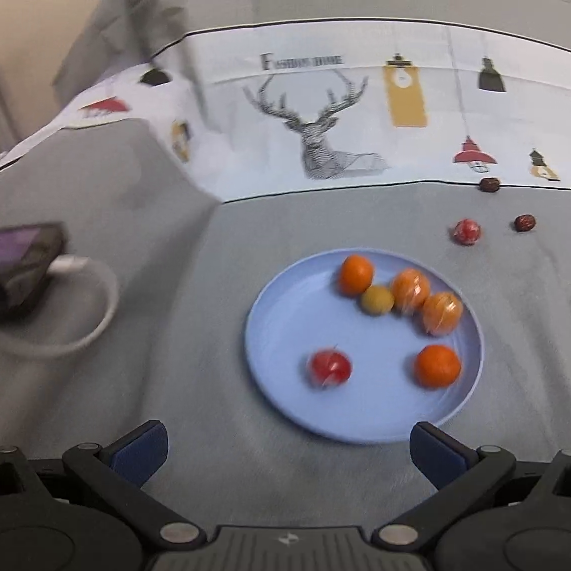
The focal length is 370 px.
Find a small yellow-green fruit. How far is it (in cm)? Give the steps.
Location: (377, 299)
Opposite edges: (360, 300), (393, 300)
Apparent size = 393 - 360 = 33 px
True size: about 3.0 cm
Depth = focal length * true size / apparent size = 370 * 3.0 / 33 = 33.6 cm
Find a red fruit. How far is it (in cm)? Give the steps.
Location: (330, 367)
Opposite edges: (308, 368), (351, 368)
Apparent size = 351 - 308 = 43 px
True size: about 3.3 cm
Depth = focal length * true size / apparent size = 370 * 3.3 / 43 = 28.4 cm
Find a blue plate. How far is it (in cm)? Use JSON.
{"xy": [300, 313], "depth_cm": 33.4}
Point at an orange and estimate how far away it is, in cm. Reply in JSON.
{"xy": [439, 367], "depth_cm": 27.0}
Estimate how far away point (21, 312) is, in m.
0.161
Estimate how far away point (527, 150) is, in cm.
48.8
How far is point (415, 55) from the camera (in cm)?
44.8
